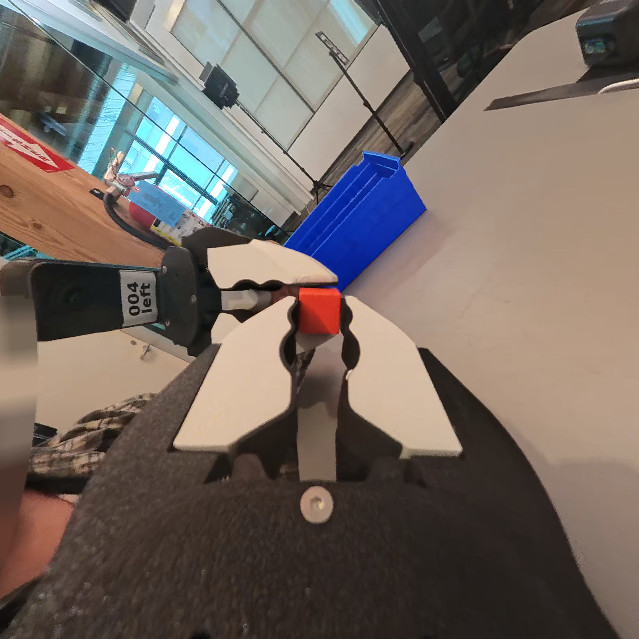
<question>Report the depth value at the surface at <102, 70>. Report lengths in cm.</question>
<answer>307.9 centimetres</answer>
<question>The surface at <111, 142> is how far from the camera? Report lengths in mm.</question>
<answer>3736 millimetres</answer>
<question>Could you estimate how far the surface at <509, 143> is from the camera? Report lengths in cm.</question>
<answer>39.9 centimetres</answer>
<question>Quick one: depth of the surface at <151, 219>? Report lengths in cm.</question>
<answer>67.0 centimetres</answer>
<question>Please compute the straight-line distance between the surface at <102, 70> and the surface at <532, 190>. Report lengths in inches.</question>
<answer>186.8 inches</answer>
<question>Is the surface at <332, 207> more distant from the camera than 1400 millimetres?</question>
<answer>no</answer>
